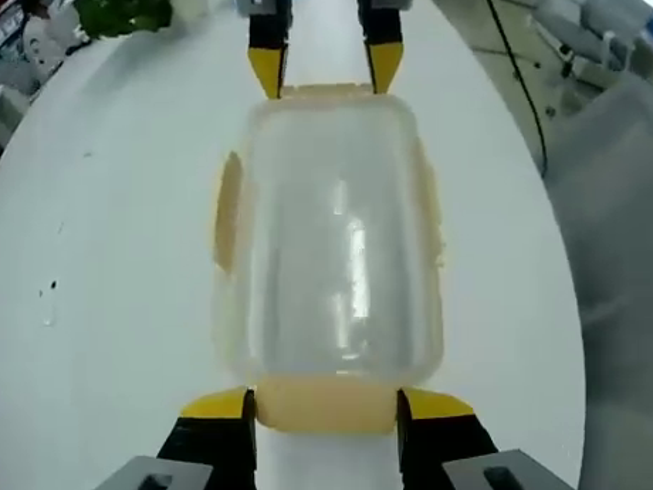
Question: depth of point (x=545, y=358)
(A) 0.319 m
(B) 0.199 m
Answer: B

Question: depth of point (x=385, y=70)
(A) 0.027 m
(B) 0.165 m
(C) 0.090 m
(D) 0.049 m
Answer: B

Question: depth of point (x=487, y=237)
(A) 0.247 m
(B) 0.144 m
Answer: A

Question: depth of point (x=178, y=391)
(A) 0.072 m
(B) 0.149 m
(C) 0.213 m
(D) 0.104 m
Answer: C

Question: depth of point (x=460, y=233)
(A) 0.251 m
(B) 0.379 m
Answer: A

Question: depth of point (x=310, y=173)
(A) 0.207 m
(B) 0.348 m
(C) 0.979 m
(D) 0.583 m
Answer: A

